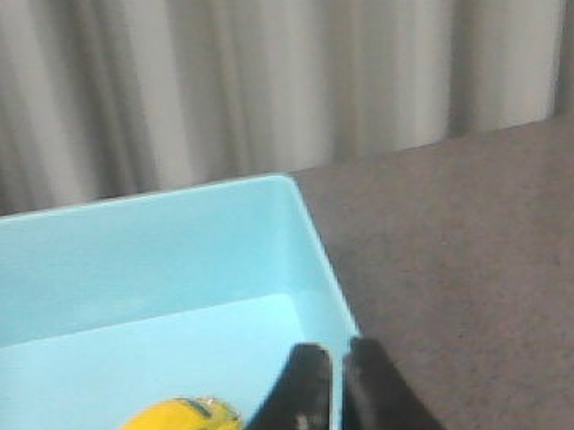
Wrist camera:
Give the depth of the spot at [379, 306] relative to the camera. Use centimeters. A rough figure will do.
About 57cm from the camera.

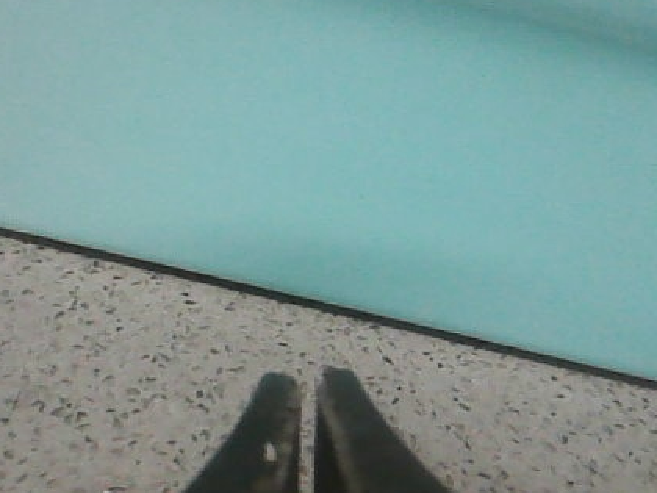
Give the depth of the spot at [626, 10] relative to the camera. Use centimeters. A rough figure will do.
About 15cm from the camera.

